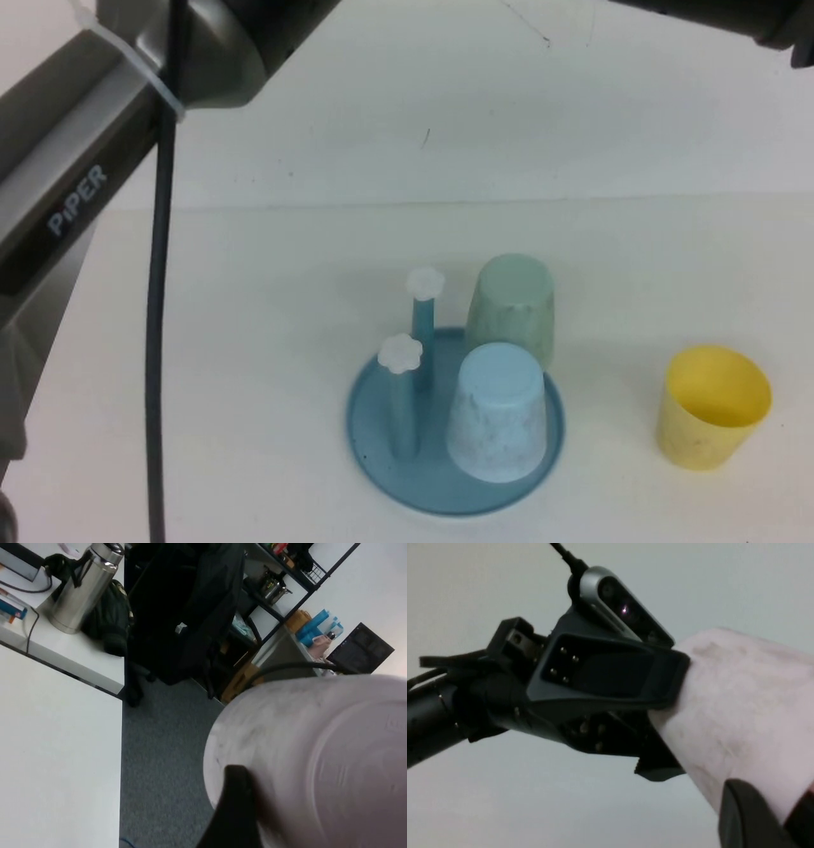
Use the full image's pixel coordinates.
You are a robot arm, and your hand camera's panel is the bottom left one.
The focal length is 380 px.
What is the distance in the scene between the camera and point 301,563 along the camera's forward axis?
103.91 inches

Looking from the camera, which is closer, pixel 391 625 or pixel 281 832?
pixel 281 832

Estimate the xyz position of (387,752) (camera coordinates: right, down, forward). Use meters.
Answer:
(0.044, 0.012, 0.092)

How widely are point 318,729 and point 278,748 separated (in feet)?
0.039

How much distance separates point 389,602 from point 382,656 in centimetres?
46.1

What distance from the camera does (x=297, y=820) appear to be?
0.307ft

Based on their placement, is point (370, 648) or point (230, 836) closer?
point (230, 836)

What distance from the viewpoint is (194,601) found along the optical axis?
58.51 inches

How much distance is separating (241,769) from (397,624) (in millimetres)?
3049

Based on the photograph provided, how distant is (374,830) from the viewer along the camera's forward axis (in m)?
0.090

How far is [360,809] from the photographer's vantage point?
0.091 m

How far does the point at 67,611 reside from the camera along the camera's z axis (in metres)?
0.833

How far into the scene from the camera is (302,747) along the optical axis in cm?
9.6

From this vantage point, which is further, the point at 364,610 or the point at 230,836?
the point at 364,610

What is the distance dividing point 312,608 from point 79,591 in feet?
7.908

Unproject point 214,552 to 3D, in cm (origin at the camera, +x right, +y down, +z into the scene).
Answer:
(4.8, -55.5, 144.7)

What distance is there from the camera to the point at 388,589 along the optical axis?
8.958ft
